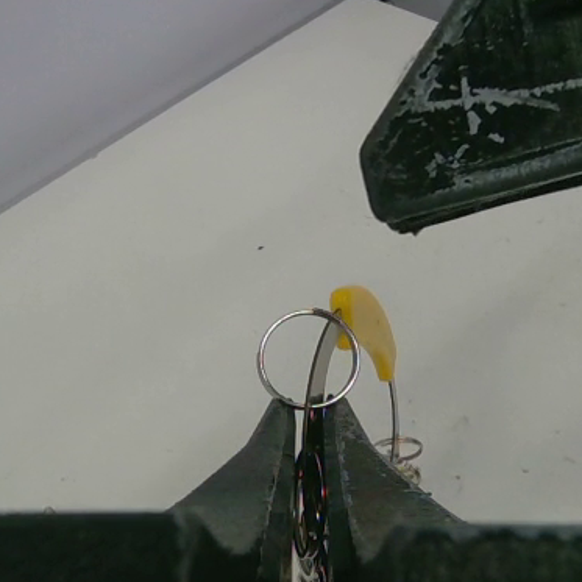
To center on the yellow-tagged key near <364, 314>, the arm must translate right.
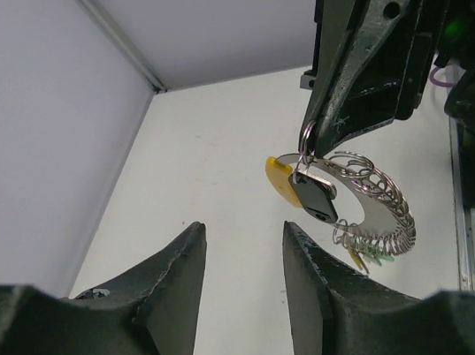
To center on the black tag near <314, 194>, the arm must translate right.
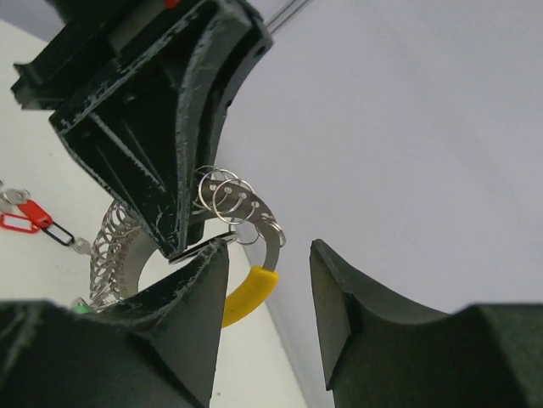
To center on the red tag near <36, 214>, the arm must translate left.
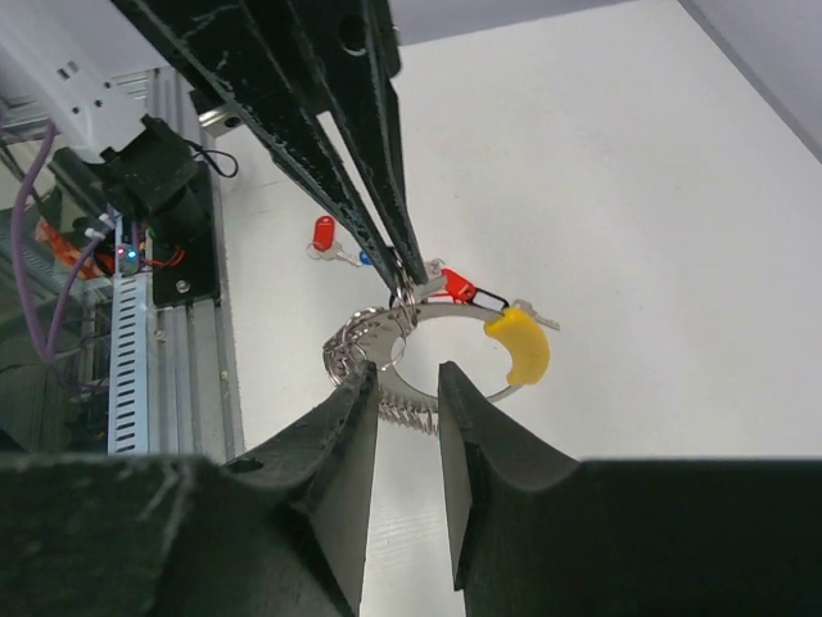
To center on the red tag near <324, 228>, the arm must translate left.
